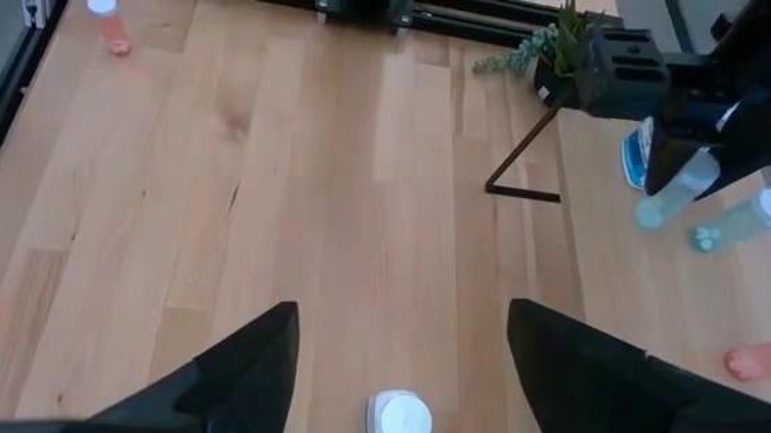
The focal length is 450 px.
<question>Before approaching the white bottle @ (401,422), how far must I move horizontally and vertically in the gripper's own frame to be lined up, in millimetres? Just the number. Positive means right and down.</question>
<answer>(+14, +183)</answer>
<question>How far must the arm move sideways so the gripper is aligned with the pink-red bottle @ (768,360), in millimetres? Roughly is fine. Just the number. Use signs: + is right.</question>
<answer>+254</answer>
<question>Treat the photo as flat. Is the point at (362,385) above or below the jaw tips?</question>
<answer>Below</answer>
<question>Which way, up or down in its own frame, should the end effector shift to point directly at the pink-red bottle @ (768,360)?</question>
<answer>down</answer>
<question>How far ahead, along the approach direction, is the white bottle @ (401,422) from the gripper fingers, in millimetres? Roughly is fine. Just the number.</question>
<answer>161</answer>
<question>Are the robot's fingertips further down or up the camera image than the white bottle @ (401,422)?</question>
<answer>Up</answer>
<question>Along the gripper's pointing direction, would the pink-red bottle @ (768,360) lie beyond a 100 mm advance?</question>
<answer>Yes</answer>
